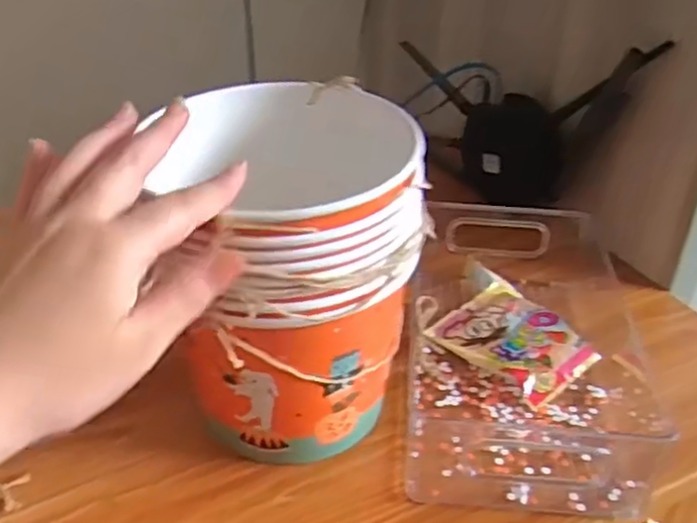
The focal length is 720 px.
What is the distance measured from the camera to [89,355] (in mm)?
277

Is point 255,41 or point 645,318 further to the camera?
point 255,41

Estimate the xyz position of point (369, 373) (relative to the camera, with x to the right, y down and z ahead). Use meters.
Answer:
(0.013, 0.069, 0.441)

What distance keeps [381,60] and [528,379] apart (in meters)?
0.555

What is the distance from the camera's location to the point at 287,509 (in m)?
0.441

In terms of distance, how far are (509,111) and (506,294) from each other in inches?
8.57

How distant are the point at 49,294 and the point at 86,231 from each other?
0.030 m

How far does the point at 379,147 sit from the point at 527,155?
27.1 cm

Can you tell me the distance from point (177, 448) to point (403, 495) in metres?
0.152

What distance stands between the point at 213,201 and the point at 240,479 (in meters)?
0.211

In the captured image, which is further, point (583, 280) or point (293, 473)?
point (583, 280)

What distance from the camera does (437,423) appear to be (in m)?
0.493

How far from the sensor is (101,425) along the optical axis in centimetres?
49.0

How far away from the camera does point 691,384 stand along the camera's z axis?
53.6 cm

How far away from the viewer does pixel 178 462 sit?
467 millimetres

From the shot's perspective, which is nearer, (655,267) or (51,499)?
(51,499)

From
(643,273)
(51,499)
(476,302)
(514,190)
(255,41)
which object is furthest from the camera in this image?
(255,41)

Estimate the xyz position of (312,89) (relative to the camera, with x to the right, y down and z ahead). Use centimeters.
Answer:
(-2.3, -11.2, 46.6)

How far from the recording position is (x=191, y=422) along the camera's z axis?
1.614 feet

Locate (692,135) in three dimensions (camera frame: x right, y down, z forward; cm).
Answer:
(27.5, -10.1, 57.3)

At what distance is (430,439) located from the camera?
1.585 ft

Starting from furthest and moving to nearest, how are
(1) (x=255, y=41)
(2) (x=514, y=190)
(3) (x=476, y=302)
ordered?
(1) (x=255, y=41), (2) (x=514, y=190), (3) (x=476, y=302)

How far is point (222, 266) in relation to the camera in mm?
317
